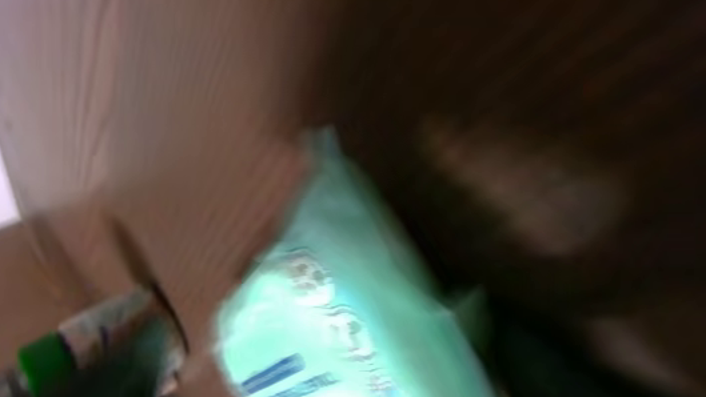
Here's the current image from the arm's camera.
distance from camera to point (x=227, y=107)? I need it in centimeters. 13.6 cm.
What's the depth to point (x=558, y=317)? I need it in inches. 3.4 in.
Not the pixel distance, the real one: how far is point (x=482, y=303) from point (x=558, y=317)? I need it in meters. 0.015 m.
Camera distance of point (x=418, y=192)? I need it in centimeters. 9.8 cm.
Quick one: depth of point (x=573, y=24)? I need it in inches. 2.5 in.
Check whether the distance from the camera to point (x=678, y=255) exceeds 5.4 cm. Yes.
